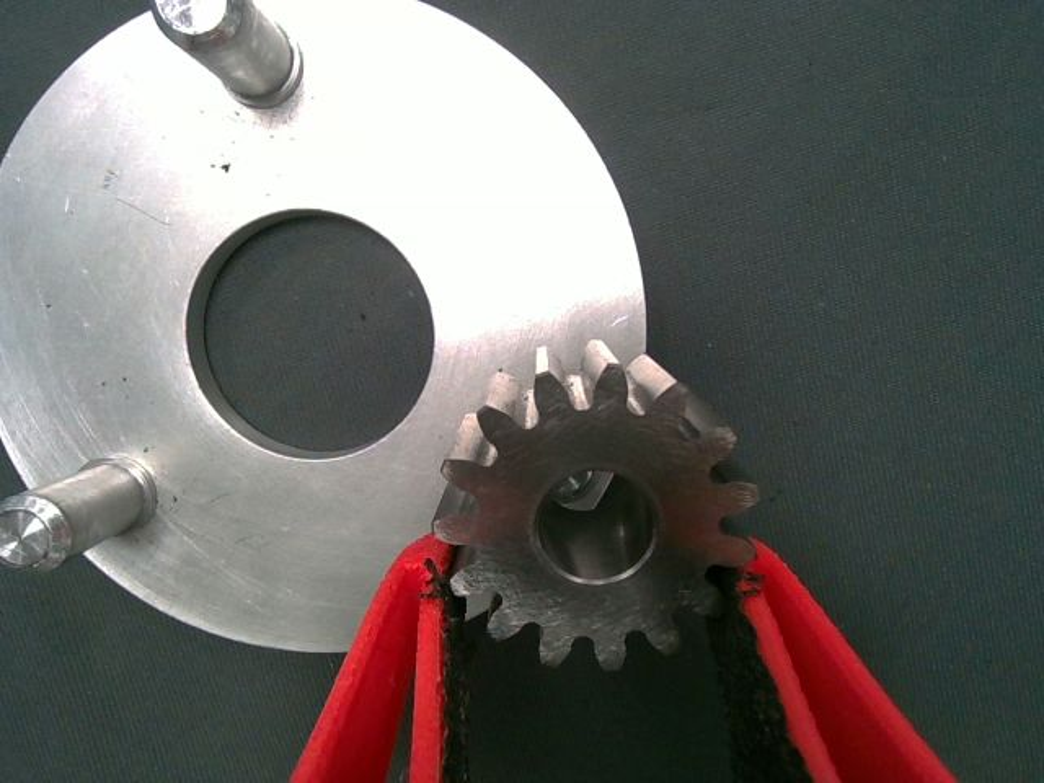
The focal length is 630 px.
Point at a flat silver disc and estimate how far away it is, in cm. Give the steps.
Pixel: (155, 312)
Edges: (110, 455), (509, 56)
Size in pixels = sqrt((509 - 110)**2 + (455 - 56)**2) = 564 px
True size ~ 11.4 cm
Distance = focal length * true size / size in pixels = 630 * 11.4 / 564 = 12.7 cm
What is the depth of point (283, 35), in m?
0.12
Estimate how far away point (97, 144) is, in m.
0.12
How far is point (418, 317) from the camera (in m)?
0.13
